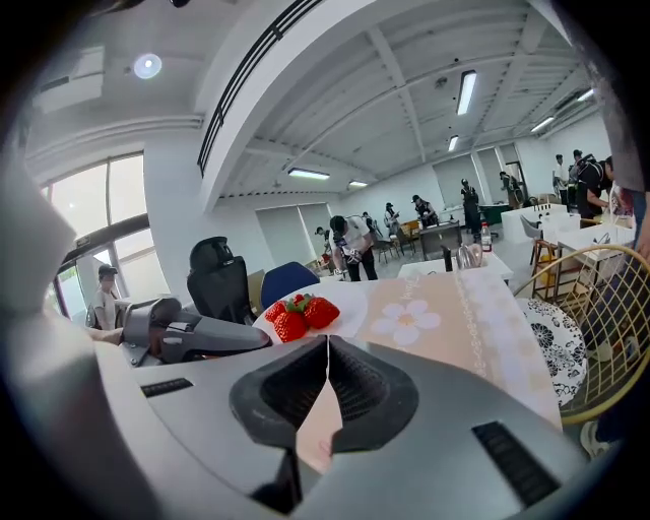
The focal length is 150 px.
distance camera to pixel 437,243 (m): 2.67
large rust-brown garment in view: No.
Euclidean distance pixel 404,309 to pixel 264,257 (m): 3.74
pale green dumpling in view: No.
camera-nearest of pixel 287,207 and the plate: plate
